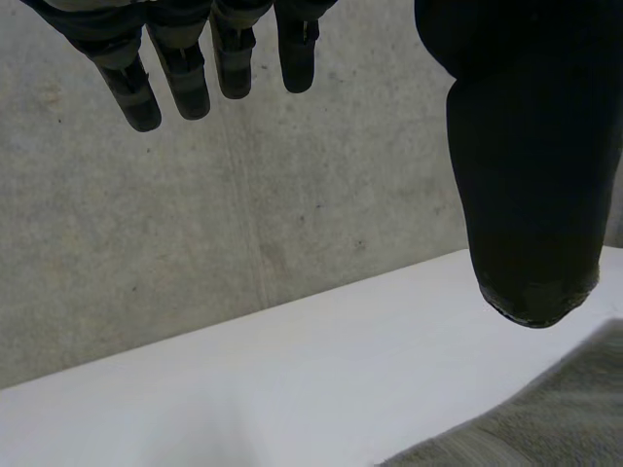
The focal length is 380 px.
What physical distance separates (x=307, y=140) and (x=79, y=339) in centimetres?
50.6

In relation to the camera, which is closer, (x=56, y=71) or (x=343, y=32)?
(x=56, y=71)

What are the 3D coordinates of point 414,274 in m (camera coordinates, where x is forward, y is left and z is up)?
(0.772, -0.206, -0.077)

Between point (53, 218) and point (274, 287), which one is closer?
point (53, 218)

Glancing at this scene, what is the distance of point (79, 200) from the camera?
57.8 cm

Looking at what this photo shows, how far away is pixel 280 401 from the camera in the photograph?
1.446 ft

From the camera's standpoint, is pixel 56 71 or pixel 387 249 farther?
pixel 387 249

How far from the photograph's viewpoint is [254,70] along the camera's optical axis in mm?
643

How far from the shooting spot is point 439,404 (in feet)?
1.28

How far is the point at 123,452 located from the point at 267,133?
1.655 ft

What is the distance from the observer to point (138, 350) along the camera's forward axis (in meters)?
0.63

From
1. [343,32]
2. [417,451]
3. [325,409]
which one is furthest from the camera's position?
[343,32]

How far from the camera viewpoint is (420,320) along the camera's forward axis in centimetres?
57.6

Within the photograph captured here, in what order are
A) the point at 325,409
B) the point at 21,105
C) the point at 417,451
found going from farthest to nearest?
the point at 21,105 > the point at 325,409 > the point at 417,451

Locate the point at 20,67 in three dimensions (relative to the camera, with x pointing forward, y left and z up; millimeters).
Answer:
(525, 403, 234)

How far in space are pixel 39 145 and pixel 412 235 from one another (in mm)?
679

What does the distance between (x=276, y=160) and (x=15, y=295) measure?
458 mm

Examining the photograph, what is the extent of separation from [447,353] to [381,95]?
497 millimetres

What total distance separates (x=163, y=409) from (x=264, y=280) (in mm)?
294

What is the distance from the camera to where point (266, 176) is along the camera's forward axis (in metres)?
0.68

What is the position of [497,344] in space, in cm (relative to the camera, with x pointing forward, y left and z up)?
(48.1, -23.5, -13.7)

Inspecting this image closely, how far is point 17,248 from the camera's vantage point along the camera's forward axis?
0.56 m

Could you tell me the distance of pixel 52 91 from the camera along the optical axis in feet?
1.78
